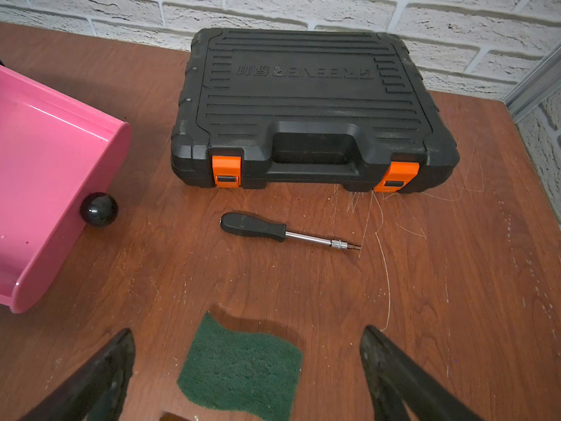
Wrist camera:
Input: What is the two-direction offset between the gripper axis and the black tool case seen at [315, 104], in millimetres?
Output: Right 88 mm, up 61 mm.
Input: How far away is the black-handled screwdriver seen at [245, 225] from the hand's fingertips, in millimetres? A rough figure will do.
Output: 210 mm.
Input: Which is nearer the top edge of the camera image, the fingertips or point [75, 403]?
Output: The fingertips.
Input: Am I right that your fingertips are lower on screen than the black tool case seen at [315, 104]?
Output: Yes.
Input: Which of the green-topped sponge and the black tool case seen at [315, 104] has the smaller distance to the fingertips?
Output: The green-topped sponge.
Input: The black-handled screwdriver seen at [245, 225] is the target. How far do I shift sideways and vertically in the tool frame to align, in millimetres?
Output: Left 7 mm, down 68 mm.
